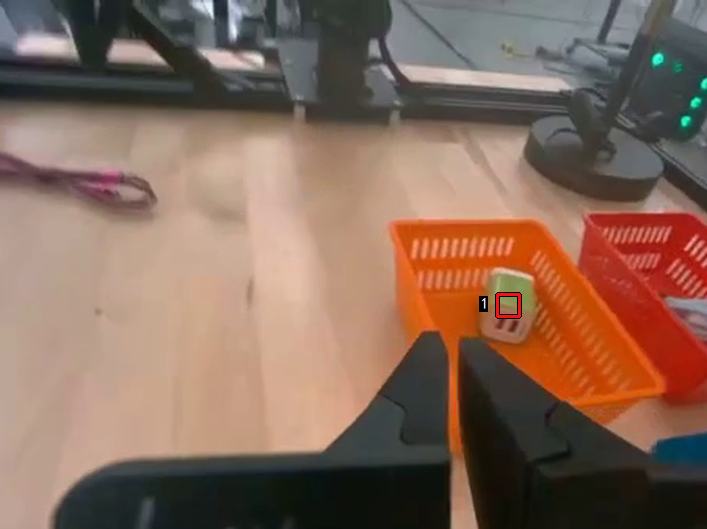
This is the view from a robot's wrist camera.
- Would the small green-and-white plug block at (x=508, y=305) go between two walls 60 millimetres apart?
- yes
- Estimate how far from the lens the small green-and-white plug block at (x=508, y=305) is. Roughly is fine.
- It's about 323 millimetres away.
